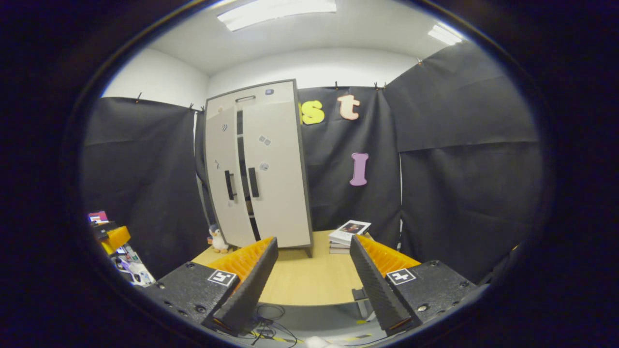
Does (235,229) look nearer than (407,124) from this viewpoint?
Yes

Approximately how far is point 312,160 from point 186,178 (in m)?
1.18

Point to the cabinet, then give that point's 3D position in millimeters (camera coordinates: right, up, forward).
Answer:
(271, 164), at (-172, 67, 675)

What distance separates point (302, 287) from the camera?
526 mm

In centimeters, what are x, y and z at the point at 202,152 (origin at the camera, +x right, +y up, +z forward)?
(-103.5, 28.3, 120.9)

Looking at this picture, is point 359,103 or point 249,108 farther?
point 359,103

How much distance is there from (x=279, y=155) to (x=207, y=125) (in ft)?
1.54

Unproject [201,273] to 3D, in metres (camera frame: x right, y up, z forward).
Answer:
(-0.066, -0.066, 0.058)

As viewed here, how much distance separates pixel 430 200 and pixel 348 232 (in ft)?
2.12

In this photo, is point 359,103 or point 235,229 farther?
point 359,103

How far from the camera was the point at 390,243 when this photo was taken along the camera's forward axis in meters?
1.26

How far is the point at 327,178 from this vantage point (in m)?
1.25

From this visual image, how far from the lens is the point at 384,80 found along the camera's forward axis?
3.695ft

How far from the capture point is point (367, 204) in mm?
1255

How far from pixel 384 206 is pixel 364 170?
0.41m

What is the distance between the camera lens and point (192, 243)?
39.44 inches

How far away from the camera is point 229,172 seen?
658 mm

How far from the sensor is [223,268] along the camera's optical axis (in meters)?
0.08
